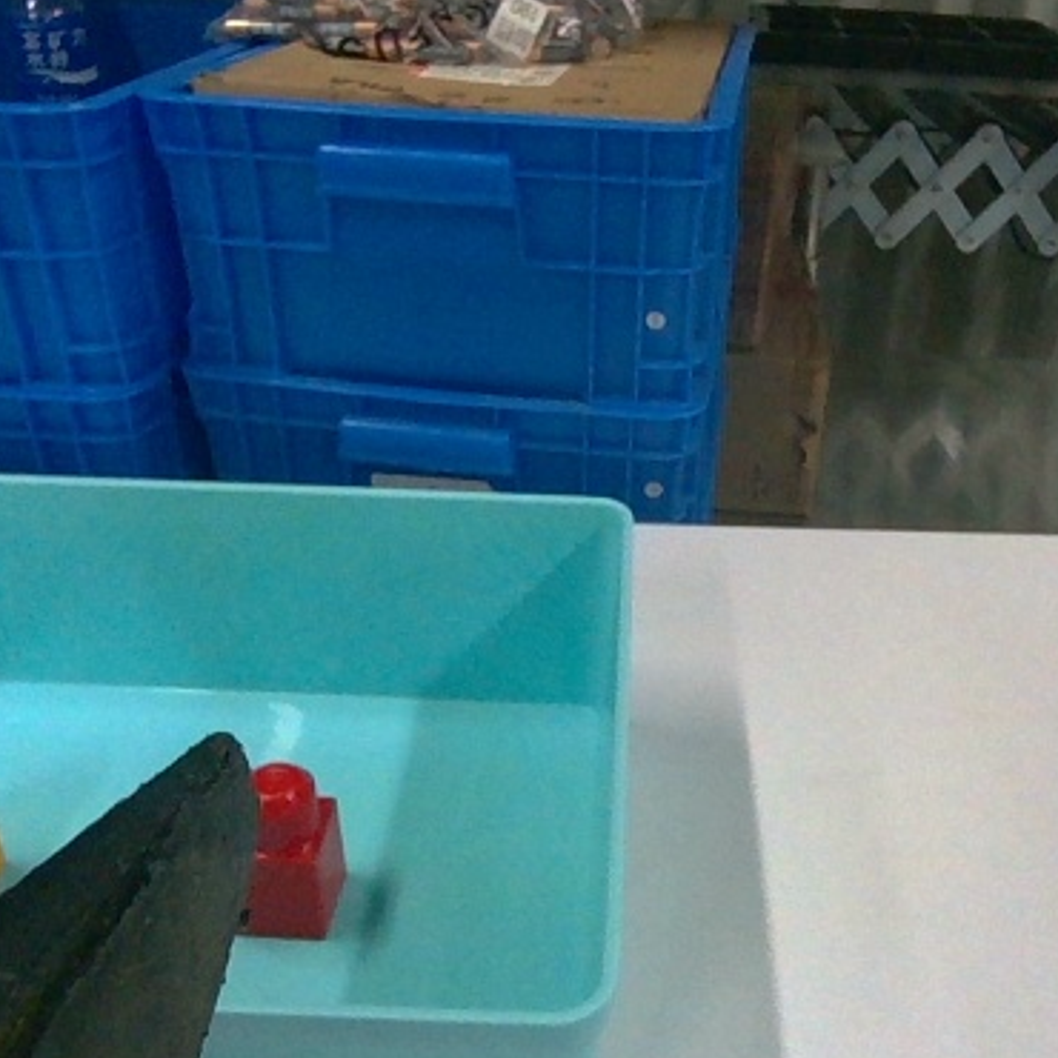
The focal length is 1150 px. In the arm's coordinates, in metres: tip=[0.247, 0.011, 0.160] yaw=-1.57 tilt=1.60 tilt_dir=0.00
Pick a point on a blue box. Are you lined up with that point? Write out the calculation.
Blue box: at (547, 1016)
Going straight down, the gripper lands: below the image
Error right in the image ≈ -0.022 m
Error up in the image ≈ 0.089 m
Image right, in the arm's axes = (cos(yaw), sin(yaw)) = (cos(-1.57), sin(-1.57)) = (0.001, -1.000)
Image up, in the arm's axes = (-sin(yaw), cos(yaw)) = (1.000, 0.001)
Move = error right × image right + error up × image up = -0.022 × (0.001, -1.000) + 0.089 × (1.000, 0.001) = (0.089, 0.022) m
Target = tip + move = (0.247, 0.011) + (0.089, 0.022) = (0.336, 0.033) m
Distance to move = √(0.089² + 0.022²) = 0.092 m
Lined up (within 0.02 m)? 0.092 ≥ 0.02, so no
